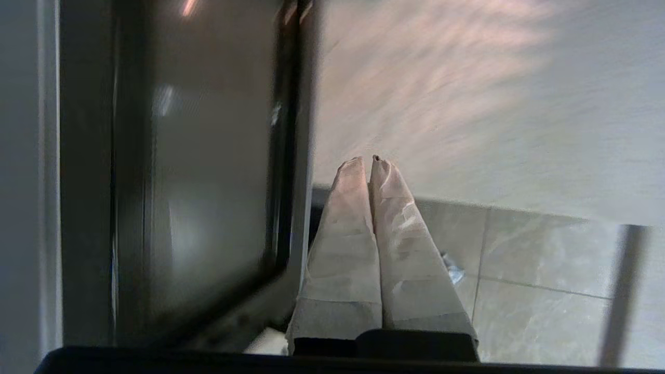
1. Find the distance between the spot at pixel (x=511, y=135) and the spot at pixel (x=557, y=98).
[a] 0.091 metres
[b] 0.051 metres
b
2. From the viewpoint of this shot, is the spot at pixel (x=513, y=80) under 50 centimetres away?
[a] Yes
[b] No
a
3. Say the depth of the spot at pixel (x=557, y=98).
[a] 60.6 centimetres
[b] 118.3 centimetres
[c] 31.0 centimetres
c
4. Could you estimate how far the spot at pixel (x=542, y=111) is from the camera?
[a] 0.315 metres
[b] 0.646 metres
a
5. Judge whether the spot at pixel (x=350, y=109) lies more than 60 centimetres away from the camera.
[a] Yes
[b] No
b
